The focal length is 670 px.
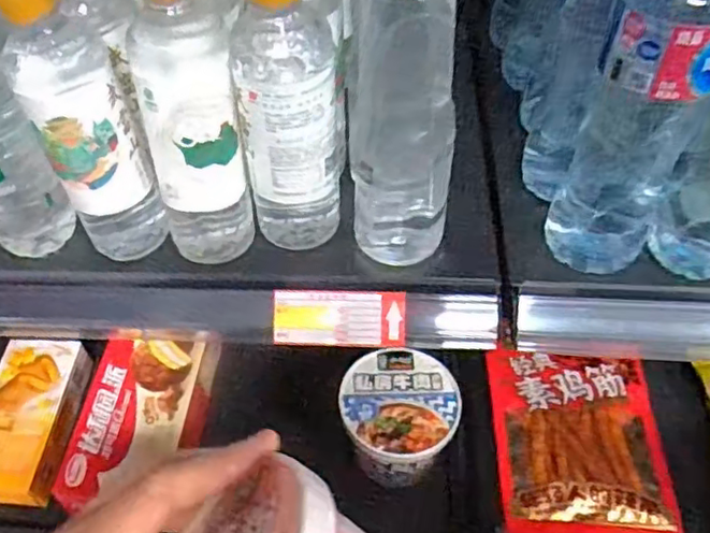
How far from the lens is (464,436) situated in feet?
2.373

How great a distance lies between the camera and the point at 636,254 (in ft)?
1.560

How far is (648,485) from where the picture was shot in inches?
26.81

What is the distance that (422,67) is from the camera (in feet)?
1.229

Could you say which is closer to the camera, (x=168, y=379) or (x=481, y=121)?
(x=481, y=121)

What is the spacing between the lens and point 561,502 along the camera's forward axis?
0.671 meters

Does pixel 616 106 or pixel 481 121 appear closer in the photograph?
pixel 616 106

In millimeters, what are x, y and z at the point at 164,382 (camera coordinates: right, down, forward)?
(-204, 124, 706)

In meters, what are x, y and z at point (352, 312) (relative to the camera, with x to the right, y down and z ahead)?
(-0.002, 0.032, 0.474)

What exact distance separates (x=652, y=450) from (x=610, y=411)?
0.169 ft

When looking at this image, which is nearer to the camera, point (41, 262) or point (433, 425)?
point (41, 262)

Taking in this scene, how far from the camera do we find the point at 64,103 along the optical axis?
38.4 cm

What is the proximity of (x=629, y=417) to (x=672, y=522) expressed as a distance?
0.342 ft

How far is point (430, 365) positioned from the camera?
26.38 inches

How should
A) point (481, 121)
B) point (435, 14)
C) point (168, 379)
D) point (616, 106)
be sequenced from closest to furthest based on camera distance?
point (435, 14)
point (616, 106)
point (481, 121)
point (168, 379)

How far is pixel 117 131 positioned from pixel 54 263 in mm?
146

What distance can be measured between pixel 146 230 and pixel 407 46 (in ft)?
0.791

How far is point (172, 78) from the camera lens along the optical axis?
386 millimetres

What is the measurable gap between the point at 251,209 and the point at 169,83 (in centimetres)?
12.5

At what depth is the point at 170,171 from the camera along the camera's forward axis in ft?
1.390

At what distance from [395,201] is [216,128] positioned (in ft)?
0.412

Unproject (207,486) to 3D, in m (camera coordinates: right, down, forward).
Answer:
(-0.055, 0.082, 0.248)

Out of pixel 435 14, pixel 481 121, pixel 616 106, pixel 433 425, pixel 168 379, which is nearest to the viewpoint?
pixel 435 14
